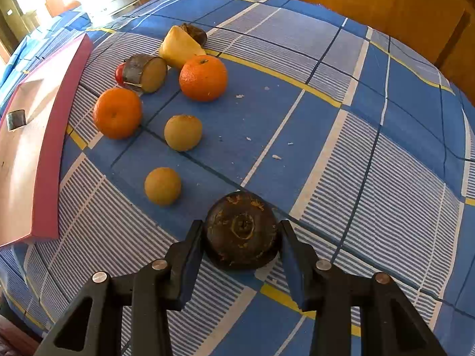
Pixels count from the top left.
Q1. Before I do anything, I need to know how wide the dark round fruit at (242,238) is. No need to be exact. Answer in a sentence.
A1. The physical width of the dark round fruit at (242,238) comes out to 4 centimeters.

